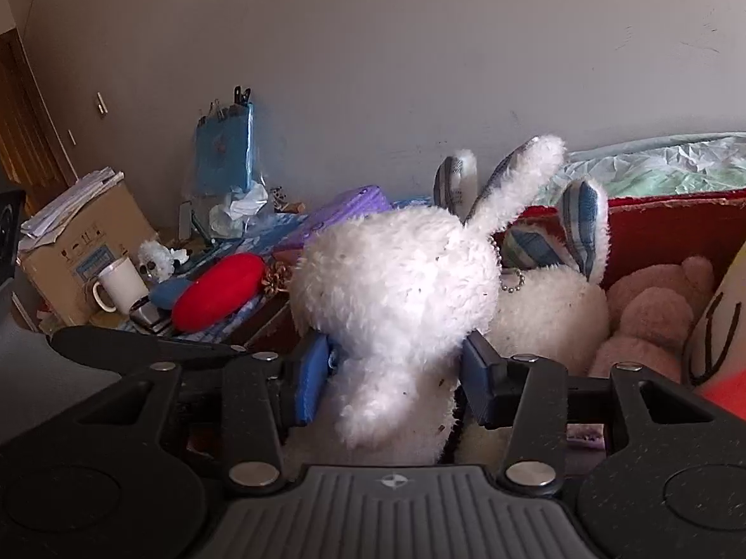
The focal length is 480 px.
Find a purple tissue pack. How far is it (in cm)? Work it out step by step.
Position in the image: (366, 200)
Edge pixels: (272, 253), (382, 192)
Apparent size = sqrt((382 - 272)^2 + (253 - 192)^2) = 126 px
Actual size ≈ 17.7 cm
Distance from the camera = focal length * actual size / apparent size = 480 * 17.7 / 126 = 67.4 cm
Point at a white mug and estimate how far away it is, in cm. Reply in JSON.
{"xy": [123, 283], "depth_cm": 82.4}
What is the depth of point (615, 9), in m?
0.513
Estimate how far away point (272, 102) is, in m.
0.947
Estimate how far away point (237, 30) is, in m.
0.900
